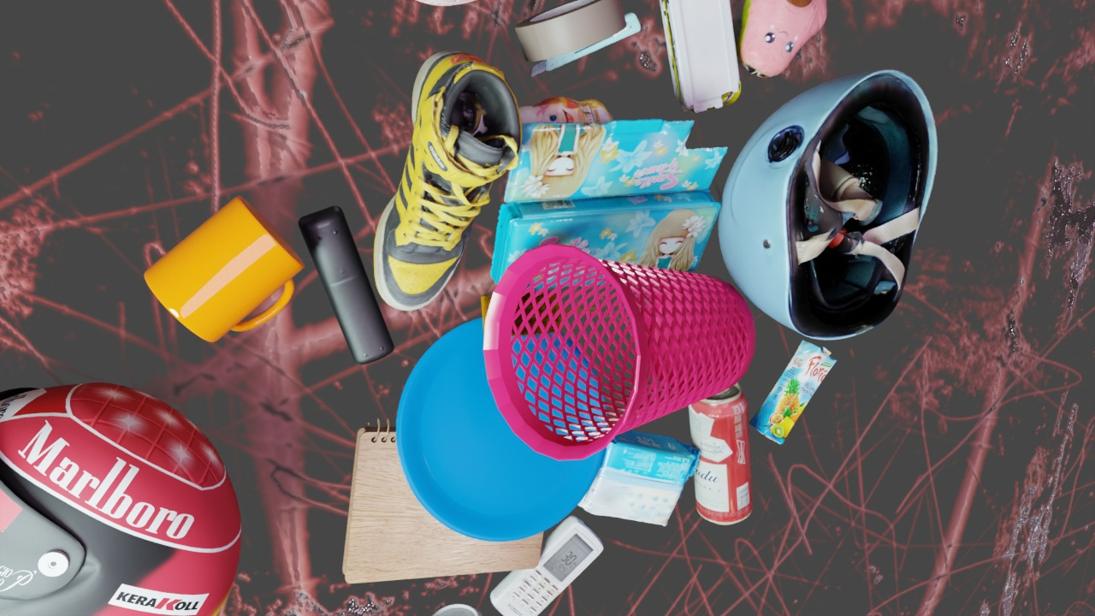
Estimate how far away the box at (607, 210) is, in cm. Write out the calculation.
Edge pixels: (498, 211), (719, 204)
Physical span across the view ≈ 21.1 cm
Span in pixels = √((719 - 498)² + (211 - 204)²) = 221 px
Focal length ≈ 780 px
Distance = focal length × physical span / span in pixels = 780 × 21.1 / 221 = 74.5 cm
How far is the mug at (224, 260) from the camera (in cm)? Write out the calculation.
Edge pixels: (176, 320), (280, 236)
Physical span across the view ≈ 11.1 cm
Span in pixels = √((280 - 176)² + (320 - 236)²) = 134 px
Distance = focal length × physical span / span in pixels = 780 × 11.1 / 134 = 64.6 cm
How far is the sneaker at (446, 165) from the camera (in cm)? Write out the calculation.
Edge pixels: (474, 55), (407, 310)
Physical span across the view ≈ 22.6 cm
Span in pixels = √((474 - 407)² + (310 - 55)²) = 264 px
Distance = focal length × physical span / span in pixels = 780 × 22.6 / 264 = 66.8 cm
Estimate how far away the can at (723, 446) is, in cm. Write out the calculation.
Edge pixels: (718, 393), (726, 525)
Physical span across the view ≈ 15.4 cm
Span in pixels = √((726 - 718)² + (525 - 393)²) = 132 px
Distance = focal length × physical span / span in pixels = 780 × 15.4 / 132 = 91.0 cm
